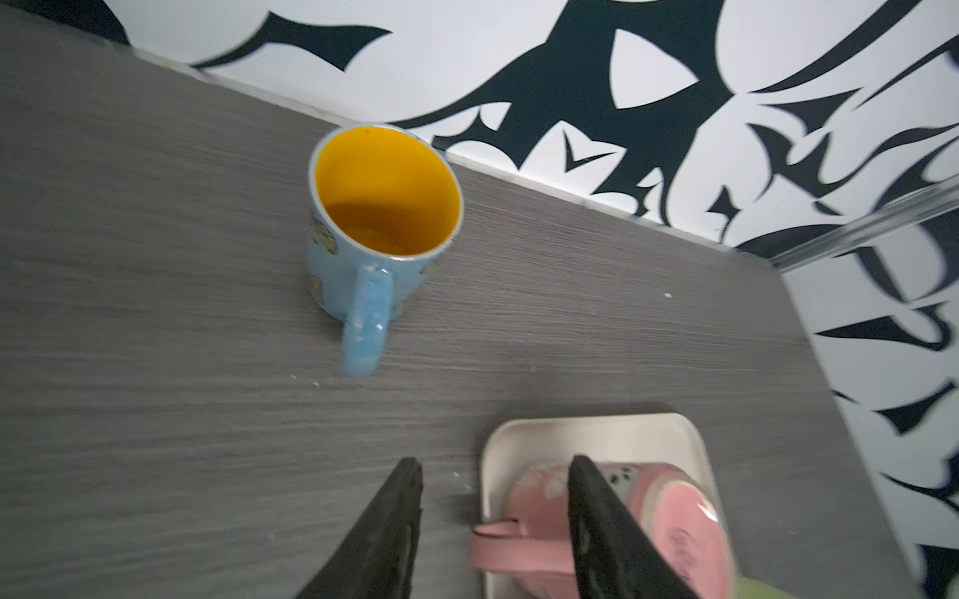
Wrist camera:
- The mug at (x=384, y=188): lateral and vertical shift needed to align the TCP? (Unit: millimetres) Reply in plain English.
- 69 millimeters left and 42 millimeters up in the end effector's frame.
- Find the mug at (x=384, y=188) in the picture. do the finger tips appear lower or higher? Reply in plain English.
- In the picture, the finger tips appear lower than the mug at (x=384, y=188).
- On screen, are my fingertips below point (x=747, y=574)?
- No.
